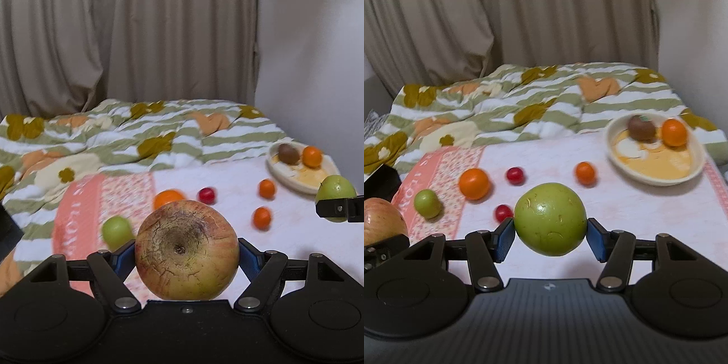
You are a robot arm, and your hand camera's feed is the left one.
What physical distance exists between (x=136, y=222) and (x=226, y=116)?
0.91 m

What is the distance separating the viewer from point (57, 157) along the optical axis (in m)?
0.80

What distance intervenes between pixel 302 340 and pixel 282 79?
1.40 m

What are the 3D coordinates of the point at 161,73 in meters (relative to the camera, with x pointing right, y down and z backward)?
(-0.147, -0.770, -1.337)

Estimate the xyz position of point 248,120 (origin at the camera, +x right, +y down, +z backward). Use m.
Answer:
(0.364, -0.345, -1.094)

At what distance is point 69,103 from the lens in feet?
3.93

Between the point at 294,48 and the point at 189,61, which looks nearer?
the point at 294,48

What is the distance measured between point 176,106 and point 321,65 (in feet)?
2.88

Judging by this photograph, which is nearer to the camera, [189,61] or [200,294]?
[200,294]

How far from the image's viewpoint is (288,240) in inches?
12.23

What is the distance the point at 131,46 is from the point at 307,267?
148.5cm

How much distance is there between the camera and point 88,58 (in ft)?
3.38

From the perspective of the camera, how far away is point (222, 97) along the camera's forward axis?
1575 millimetres

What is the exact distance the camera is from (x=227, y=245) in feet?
0.37

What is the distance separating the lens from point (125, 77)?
1.27 m

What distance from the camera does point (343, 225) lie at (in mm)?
327

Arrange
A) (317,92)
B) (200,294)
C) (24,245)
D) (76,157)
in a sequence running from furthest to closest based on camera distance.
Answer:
(317,92)
(76,157)
(24,245)
(200,294)

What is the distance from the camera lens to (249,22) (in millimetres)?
1108

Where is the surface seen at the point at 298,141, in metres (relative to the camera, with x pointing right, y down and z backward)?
(0.697, -0.254, -1.100)

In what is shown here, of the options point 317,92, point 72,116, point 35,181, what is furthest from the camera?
point 72,116

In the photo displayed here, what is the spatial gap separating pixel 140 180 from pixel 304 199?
1.142 ft

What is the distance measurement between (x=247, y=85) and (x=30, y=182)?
149.8cm

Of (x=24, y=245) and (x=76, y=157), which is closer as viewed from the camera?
(x=24, y=245)
